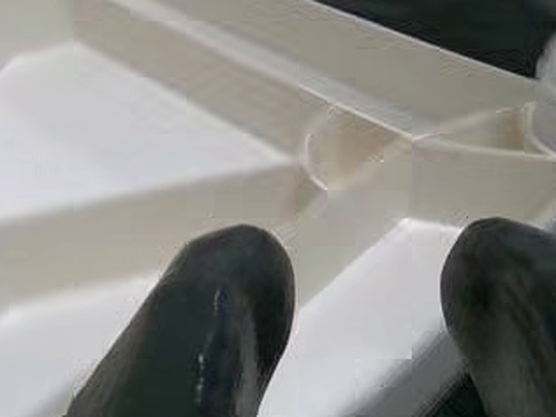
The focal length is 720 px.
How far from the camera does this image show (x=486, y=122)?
0.214 meters

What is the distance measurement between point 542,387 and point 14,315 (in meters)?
0.159

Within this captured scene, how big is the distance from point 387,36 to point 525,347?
7.24 inches

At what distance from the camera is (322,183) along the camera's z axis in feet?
0.706

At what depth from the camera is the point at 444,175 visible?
203 mm

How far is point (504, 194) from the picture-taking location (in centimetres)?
20.1

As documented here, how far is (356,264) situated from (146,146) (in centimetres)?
9.6

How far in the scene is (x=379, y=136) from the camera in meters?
0.217

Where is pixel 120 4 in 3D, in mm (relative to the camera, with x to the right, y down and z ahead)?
(-65, -85, 302)

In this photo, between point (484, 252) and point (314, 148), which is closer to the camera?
point (484, 252)

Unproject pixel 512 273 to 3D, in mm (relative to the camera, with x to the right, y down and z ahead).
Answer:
(26, 7, 79)

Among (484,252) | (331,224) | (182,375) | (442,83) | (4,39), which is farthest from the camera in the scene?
(4,39)

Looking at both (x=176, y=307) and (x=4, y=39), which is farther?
(x=4, y=39)

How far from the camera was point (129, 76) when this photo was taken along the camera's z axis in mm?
299

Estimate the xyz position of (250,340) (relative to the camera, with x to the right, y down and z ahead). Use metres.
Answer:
(-0.003, 0.014, 0.077)

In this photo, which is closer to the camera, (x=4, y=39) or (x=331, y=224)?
(x=331, y=224)

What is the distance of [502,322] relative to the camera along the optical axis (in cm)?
7.8

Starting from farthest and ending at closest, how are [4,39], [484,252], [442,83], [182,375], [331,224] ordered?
[4,39]
[442,83]
[331,224]
[484,252]
[182,375]

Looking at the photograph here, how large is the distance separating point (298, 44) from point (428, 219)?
0.329 ft

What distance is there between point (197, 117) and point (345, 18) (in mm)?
64

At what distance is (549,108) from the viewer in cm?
20.0

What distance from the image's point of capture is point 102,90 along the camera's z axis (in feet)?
0.955

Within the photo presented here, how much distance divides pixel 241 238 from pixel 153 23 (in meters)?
0.212
